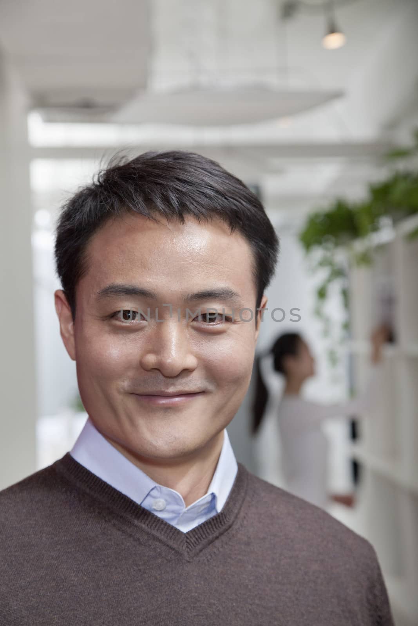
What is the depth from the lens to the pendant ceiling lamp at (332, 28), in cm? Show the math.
Edges: (333, 0), (333, 50)
True span across the line of sight ≈ 23.9 cm
Span in the image = 50 - 0 = 50 px
Focal length ≈ 610 px
Depth = focal length * true span / span in the image = 610 * 23.9 / 50 = 291.6 cm
